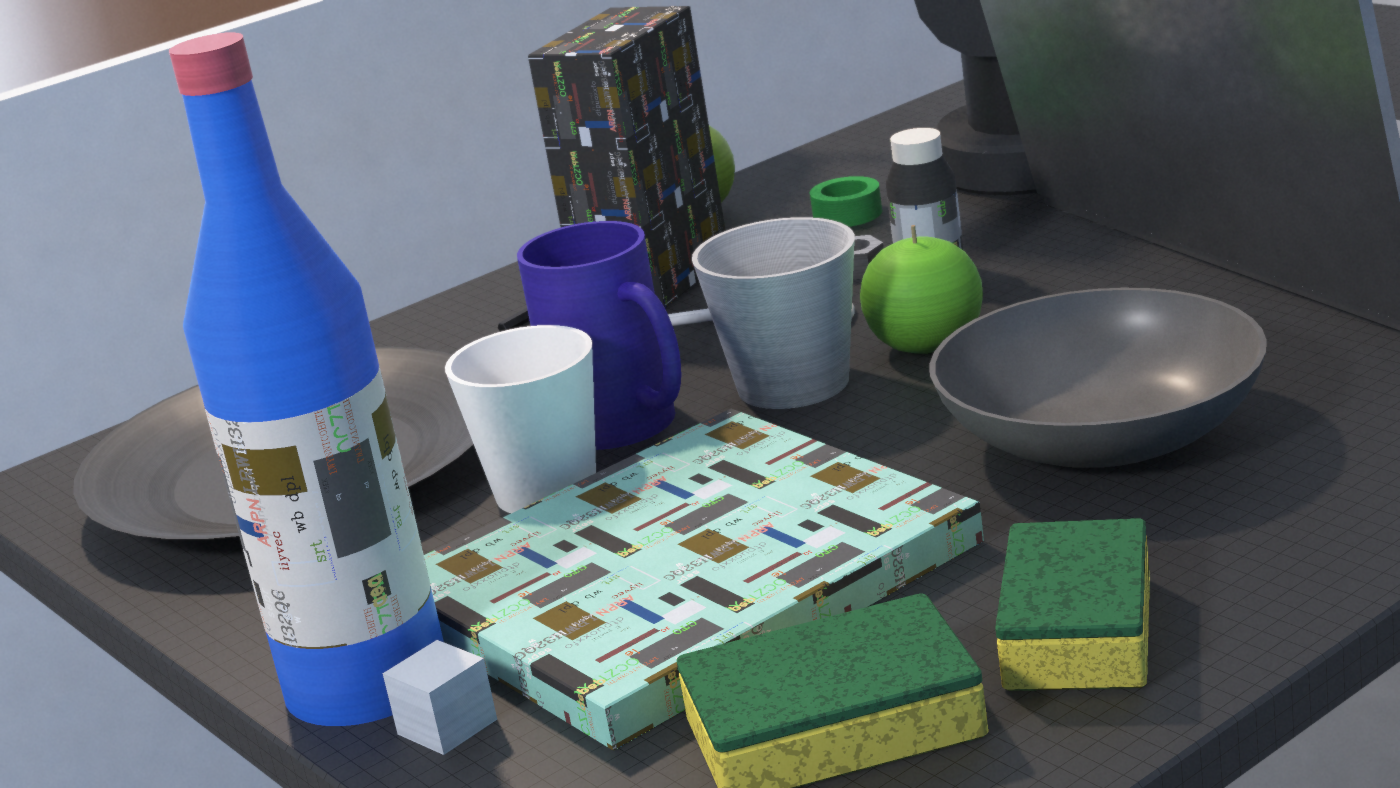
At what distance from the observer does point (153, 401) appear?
1.621 meters

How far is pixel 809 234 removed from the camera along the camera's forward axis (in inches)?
47.77

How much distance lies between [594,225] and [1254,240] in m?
0.376

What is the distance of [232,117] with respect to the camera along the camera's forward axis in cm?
86.3

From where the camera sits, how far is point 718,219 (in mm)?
1402

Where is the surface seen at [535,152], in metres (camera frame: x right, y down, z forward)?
(-0.137, -0.201, 1.787)

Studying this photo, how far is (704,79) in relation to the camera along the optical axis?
6.171ft

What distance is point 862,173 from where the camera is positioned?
5.019 feet

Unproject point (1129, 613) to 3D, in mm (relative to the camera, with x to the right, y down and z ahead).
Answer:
(175, 89, 876)

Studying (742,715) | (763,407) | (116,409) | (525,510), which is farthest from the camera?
(116,409)

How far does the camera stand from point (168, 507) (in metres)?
1.177

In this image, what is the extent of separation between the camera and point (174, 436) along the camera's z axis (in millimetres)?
1251

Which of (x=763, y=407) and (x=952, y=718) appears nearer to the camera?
(x=952, y=718)

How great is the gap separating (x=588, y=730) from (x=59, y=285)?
2.615ft

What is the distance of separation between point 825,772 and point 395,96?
96.6 cm

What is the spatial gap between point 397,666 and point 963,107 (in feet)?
2.434

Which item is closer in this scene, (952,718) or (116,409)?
(952,718)
